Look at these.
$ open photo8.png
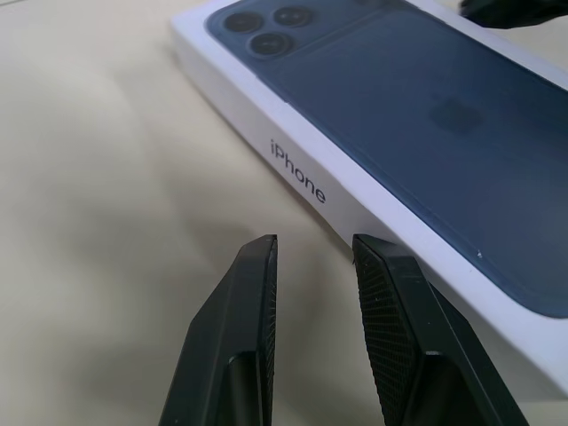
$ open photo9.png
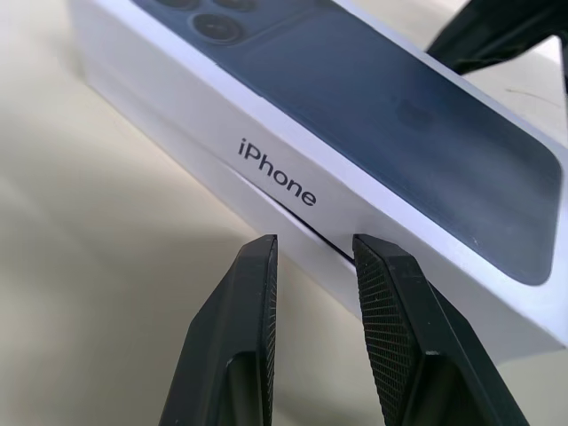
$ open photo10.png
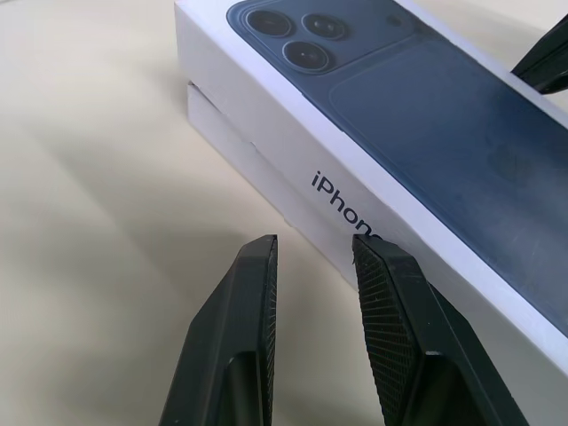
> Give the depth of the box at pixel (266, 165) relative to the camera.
12.3 centimetres
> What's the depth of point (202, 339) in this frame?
6.2 centimetres
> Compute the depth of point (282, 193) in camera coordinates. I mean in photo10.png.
12.6 centimetres
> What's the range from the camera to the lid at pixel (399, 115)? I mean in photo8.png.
10.3 centimetres
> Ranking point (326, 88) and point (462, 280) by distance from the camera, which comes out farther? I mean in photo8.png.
point (326, 88)
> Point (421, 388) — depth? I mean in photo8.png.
6.0 centimetres
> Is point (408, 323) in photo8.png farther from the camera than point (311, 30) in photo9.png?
no
